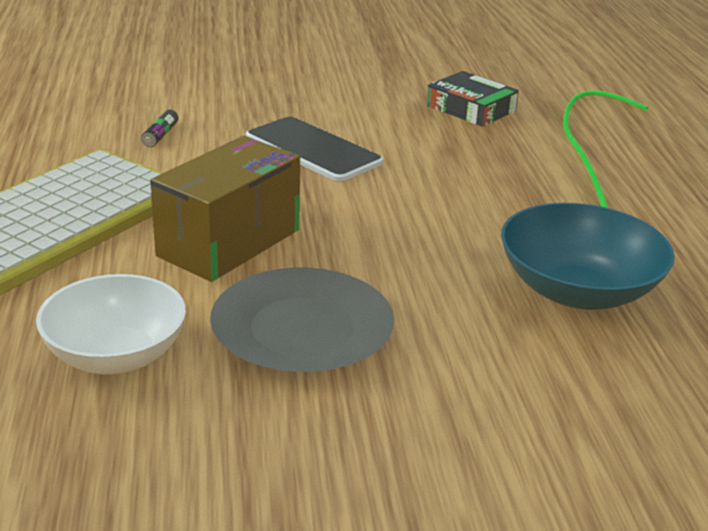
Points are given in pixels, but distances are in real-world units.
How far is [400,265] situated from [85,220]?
0.29 meters

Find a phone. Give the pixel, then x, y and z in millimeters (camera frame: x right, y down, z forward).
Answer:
(318, 148), at (-39, -126, 1093)

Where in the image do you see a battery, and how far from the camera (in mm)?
(159, 128), 1100 mm

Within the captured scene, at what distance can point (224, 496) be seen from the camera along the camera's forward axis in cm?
65.6

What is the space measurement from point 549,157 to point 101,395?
0.59 m

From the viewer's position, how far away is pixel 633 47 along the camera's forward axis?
1444 mm

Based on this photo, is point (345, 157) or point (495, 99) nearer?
point (345, 157)

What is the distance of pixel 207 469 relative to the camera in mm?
677

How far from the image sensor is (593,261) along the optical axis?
91.9 centimetres

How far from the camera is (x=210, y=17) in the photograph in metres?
1.48

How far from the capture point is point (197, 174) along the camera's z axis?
2.866 feet

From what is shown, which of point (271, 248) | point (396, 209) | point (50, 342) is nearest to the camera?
point (50, 342)

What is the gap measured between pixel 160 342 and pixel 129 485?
0.11m

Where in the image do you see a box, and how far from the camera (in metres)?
(472, 98), 1.178 metres

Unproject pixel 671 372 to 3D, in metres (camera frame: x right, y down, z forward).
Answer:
(0.247, 0.083, 0.791)

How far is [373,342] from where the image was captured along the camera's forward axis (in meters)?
0.79

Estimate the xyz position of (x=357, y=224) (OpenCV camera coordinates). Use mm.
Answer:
(3, -39, 971)

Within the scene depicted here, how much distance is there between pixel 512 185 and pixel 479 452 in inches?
16.52

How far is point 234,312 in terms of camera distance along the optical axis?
0.82 meters

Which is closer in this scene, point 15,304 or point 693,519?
point 693,519
